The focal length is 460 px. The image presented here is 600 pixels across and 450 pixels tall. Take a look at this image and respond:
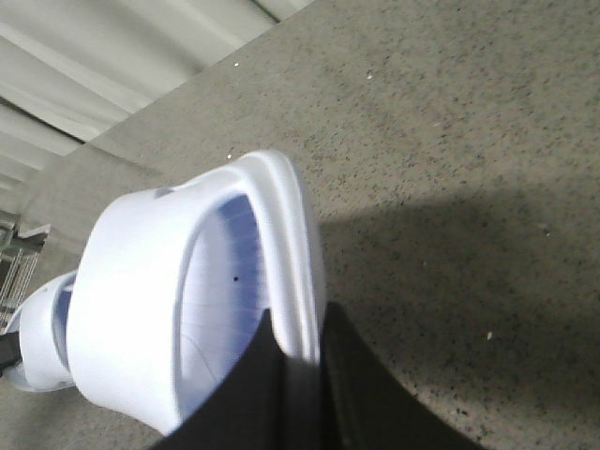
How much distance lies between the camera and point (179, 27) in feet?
1.906

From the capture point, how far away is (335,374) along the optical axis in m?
0.081

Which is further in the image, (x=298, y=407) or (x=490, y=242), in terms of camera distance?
(x=490, y=242)

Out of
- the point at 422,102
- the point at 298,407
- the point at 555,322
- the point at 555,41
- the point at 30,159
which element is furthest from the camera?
the point at 30,159

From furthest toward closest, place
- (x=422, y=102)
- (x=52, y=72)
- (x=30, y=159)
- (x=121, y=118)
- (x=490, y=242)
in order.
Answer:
(x=30, y=159) > (x=121, y=118) > (x=52, y=72) > (x=422, y=102) > (x=490, y=242)

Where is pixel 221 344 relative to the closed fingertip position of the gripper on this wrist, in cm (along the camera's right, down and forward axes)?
(-2.8, 1.1, 3.6)

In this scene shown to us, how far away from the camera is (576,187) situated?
23.1 cm

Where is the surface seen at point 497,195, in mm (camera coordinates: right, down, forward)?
(109, -11, 259)

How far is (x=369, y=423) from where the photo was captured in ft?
0.215

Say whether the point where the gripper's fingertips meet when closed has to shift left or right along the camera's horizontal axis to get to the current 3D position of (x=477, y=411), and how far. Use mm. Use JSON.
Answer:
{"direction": "right", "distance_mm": 83}

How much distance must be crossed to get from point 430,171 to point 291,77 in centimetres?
23.1

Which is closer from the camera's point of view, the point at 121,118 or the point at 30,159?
the point at 121,118

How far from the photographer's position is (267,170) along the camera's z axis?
116 millimetres

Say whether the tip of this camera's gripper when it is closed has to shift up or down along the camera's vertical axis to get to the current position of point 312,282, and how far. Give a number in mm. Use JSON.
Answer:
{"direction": "up", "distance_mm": 18}

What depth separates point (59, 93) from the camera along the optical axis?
766mm

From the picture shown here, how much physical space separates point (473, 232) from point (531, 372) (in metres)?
0.079

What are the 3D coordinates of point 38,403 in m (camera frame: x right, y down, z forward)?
(-0.339, 0.241, 0.593)

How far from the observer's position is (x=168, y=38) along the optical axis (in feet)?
1.986

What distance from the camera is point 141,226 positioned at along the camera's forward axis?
5.28 inches

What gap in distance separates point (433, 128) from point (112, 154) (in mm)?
645

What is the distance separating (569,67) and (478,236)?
108 millimetres

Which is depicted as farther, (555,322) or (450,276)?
(450,276)

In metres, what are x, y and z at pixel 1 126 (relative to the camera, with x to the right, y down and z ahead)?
(-0.607, -0.179, 0.930)

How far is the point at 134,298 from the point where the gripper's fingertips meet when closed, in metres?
0.047

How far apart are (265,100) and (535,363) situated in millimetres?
371

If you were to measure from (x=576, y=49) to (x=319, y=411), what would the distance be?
27.1 cm

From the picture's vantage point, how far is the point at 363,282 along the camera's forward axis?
30.1 centimetres
